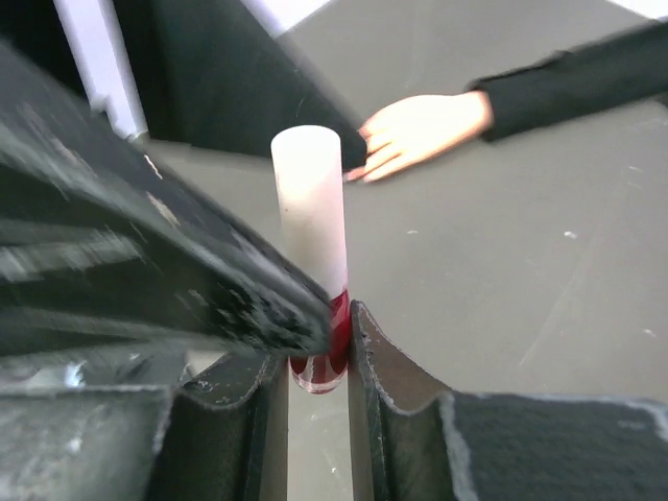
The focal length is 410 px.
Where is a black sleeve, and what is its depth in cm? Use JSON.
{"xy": [609, 73], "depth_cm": 44.3}
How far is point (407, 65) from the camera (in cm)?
56.7
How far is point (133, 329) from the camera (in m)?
0.071
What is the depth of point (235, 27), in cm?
10.8
